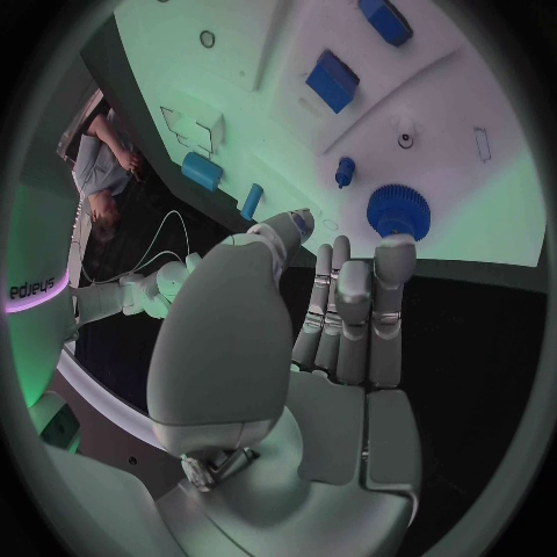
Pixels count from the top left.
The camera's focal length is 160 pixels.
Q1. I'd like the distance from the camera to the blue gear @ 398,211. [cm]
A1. roughly 10.8 cm

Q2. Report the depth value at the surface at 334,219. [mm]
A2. roughly 202 mm

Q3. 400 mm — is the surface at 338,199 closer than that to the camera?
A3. yes

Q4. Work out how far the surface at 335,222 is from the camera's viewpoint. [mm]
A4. roughly 205 mm

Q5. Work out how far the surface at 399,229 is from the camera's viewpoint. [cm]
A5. roughly 11.4 cm

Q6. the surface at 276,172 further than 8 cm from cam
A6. yes

